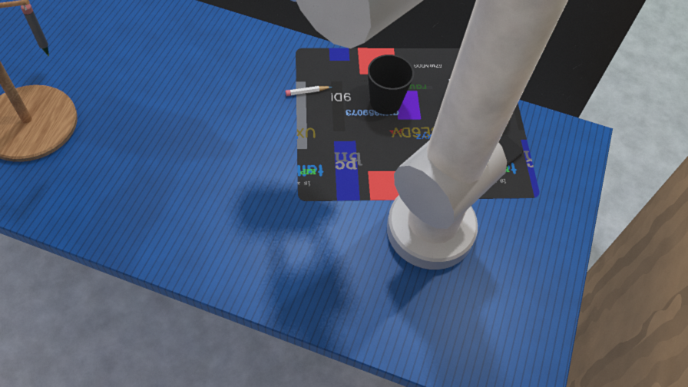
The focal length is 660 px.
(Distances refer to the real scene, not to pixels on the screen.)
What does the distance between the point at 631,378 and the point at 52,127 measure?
1.07m

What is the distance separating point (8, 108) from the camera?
3.709ft

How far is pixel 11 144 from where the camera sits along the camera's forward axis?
42.99 inches

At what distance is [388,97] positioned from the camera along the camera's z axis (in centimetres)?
113.4

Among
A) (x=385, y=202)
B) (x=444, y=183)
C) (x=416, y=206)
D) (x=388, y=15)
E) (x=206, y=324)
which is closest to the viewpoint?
(x=388, y=15)

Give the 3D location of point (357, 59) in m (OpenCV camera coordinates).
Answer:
(0.026, -0.256, 1.254)

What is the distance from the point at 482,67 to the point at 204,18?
30.15 inches

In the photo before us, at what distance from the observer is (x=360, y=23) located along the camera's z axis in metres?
0.58

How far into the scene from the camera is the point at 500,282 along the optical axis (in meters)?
1.02

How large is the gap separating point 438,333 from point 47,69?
0.84 metres

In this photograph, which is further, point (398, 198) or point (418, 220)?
point (398, 198)

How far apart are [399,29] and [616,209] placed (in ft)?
3.04

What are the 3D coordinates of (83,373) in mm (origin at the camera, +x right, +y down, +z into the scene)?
(-665, 459, 1676)

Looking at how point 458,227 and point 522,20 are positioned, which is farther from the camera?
point 458,227

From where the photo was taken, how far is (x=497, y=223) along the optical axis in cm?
108.0

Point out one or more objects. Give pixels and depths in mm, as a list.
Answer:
- cup (390, 77): 1188 mm
- marker (35, 28): 907 mm
- pencil (305, 90): 1194 mm

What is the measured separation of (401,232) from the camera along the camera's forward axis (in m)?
1.02

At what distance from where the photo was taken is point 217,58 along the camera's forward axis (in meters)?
1.24
